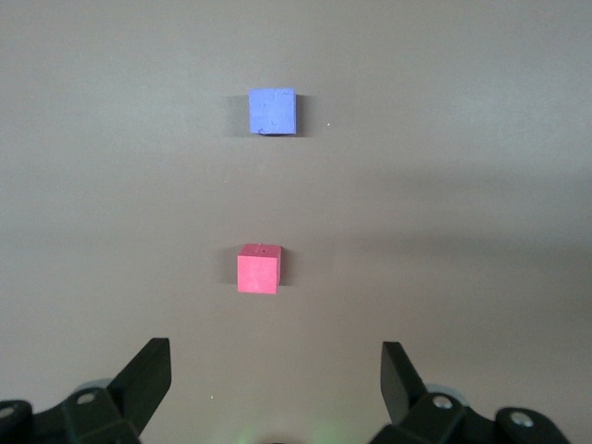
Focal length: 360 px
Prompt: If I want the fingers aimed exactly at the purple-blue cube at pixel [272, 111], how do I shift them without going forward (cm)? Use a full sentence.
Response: To face the purple-blue cube at pixel [272, 111] head-on, the hand should translate 2.6cm to the left and 18.8cm up.

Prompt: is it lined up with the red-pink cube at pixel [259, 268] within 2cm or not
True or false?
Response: False

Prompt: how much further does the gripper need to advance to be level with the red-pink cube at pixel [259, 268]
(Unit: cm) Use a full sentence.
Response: The fingertips would draw level with the red-pink cube at pixel [259, 268] after a forward move of 37.5cm.

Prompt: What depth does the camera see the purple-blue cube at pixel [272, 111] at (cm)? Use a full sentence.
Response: Judging by eye, the purple-blue cube at pixel [272, 111] is 48.6cm from the camera.

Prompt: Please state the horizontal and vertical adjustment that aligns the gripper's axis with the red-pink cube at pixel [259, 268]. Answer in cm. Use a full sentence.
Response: It's 5.0cm to the left and 3.5cm down in the gripper's frame.

